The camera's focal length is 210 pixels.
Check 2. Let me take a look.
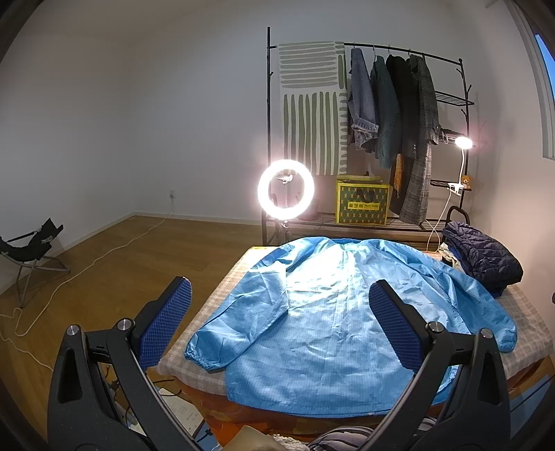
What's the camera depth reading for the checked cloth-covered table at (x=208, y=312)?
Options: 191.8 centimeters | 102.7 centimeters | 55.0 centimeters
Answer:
55.0 centimeters
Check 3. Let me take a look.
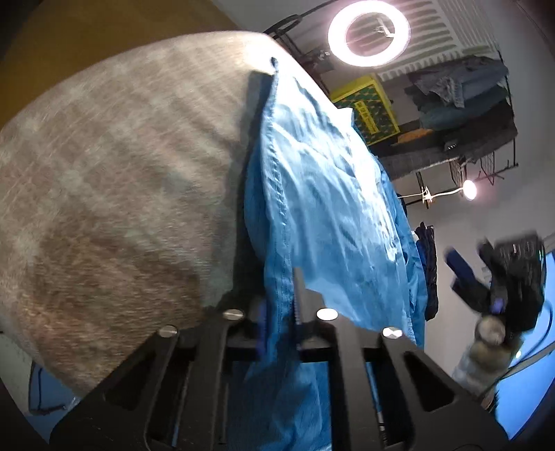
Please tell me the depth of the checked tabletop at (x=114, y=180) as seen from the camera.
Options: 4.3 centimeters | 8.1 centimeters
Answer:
8.1 centimeters
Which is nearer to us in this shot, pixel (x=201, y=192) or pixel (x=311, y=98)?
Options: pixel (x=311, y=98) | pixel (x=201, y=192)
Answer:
pixel (x=201, y=192)
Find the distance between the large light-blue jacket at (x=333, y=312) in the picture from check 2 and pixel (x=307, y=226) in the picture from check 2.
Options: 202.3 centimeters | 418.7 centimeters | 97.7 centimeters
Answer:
97.7 centimeters
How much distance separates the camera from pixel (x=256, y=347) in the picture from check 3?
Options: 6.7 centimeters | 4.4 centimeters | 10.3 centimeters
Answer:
6.7 centimeters
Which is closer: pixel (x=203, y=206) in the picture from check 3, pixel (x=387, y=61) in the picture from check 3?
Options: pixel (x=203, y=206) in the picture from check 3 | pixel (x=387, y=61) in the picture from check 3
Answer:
pixel (x=203, y=206) in the picture from check 3
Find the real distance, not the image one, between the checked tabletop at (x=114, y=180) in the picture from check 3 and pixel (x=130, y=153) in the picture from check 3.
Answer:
1.9 centimeters.
